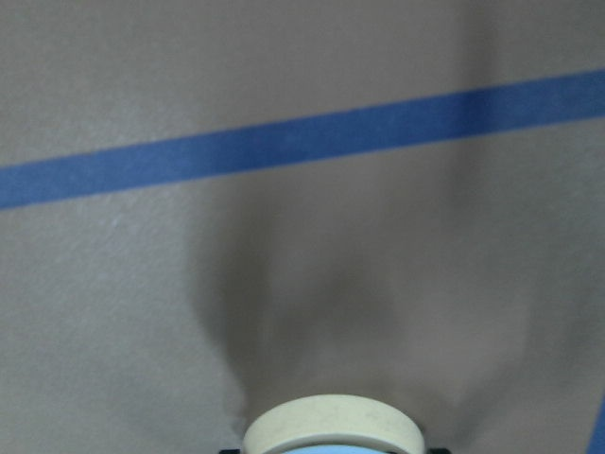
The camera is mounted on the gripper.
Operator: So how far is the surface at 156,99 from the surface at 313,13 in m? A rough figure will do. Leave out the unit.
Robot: 0.05
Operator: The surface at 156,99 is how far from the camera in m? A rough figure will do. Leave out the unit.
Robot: 0.12
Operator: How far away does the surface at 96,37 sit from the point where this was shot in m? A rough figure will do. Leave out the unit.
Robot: 0.12
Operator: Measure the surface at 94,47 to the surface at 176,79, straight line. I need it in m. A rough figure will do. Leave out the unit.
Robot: 0.02
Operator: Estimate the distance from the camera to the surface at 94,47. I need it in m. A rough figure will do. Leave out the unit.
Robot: 0.12
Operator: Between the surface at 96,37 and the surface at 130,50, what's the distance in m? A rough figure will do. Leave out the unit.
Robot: 0.01
